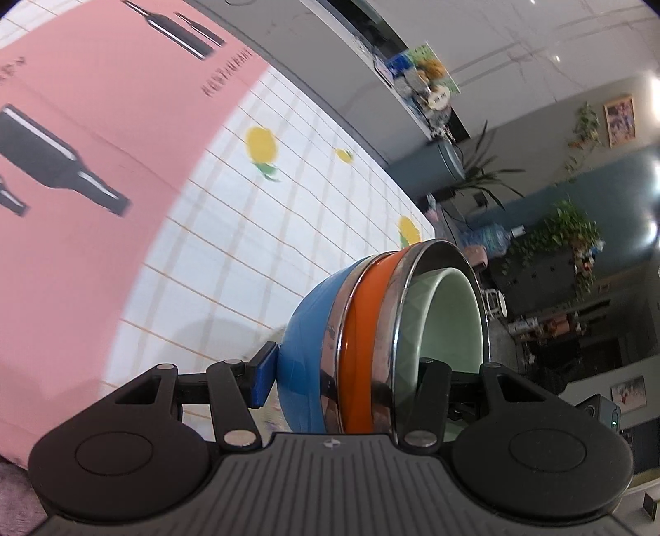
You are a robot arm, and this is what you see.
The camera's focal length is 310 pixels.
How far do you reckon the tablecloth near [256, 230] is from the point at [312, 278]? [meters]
The estimated distance from the point at [312, 278] to the tablecloth near [256, 230] is 0.083m.
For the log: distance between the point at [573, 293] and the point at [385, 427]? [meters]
A string stretched from the point at [573, 293] to the point at [385, 427] would measure 3.694m.
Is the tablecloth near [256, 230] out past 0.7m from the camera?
No.
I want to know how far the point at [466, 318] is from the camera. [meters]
The scene depth at the point at [466, 318] is 0.168m.
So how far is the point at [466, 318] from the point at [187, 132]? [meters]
A straight line from the point at [466, 318] to the point at [187, 132] would be 0.289m long.
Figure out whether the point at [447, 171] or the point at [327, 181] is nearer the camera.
In this photo, of the point at [327, 181] and the point at [447, 171], the one closer to the camera is the point at [327, 181].
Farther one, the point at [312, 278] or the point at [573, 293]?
Of the point at [312, 278] and the point at [573, 293], the camera is farther from the point at [573, 293].
